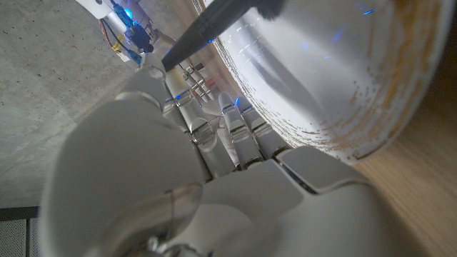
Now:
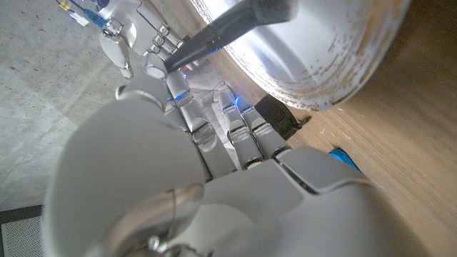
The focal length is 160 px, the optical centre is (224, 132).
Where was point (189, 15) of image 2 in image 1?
[210, 55]
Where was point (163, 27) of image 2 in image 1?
[189, 67]
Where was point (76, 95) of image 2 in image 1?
[89, 104]
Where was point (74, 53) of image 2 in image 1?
[97, 68]
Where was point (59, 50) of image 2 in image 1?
[85, 64]
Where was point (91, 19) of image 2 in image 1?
[133, 58]
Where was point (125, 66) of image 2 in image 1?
hidden
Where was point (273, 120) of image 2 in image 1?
hidden
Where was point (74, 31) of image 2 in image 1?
[101, 50]
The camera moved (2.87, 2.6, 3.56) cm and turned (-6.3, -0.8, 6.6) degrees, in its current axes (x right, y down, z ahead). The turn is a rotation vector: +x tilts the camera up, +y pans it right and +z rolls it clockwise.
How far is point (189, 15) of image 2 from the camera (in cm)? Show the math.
Same point in image 1: (210, 55)
Lens distortion: small, but non-square pixels can throw off triangulation
Depth ≈ 41.7 cm
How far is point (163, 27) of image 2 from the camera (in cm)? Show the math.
Same point in image 1: (189, 67)
Lens distortion: small, but non-square pixels can throw off triangulation
Depth ≈ 32.2 cm
